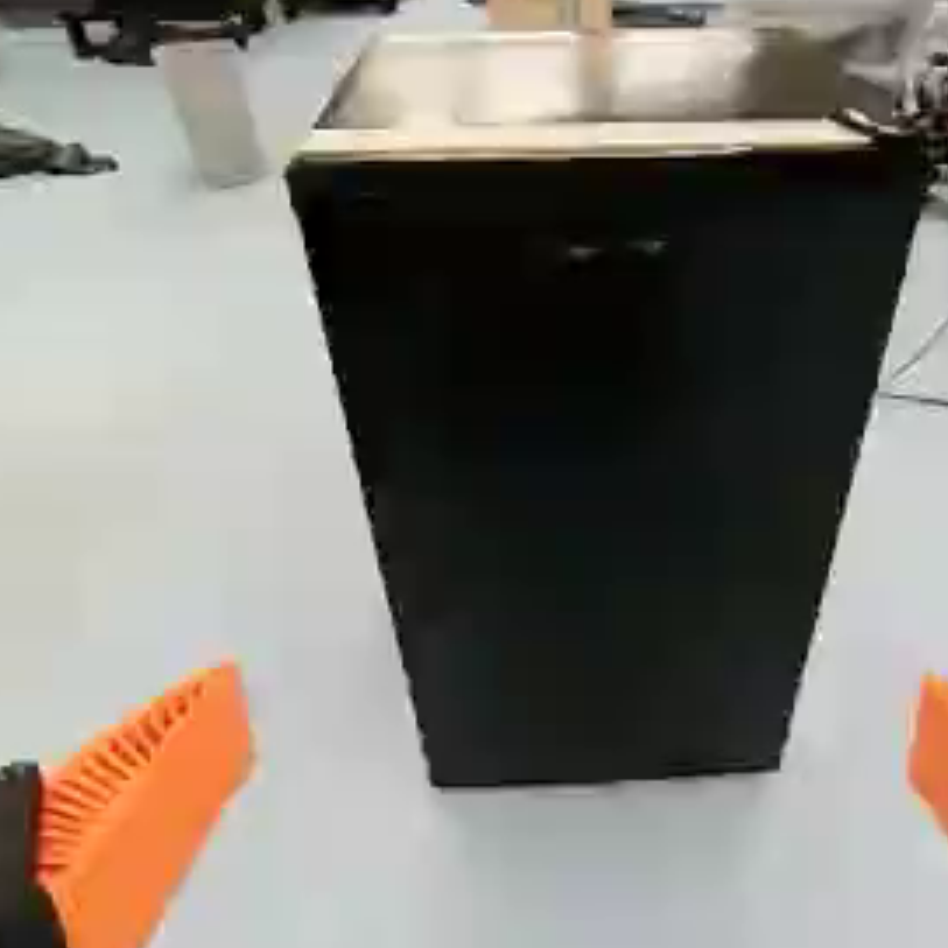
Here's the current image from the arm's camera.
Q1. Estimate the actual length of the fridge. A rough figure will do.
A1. 0.8m

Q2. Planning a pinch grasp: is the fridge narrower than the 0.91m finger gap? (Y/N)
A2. Y

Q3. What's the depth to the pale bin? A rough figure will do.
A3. 2.6m

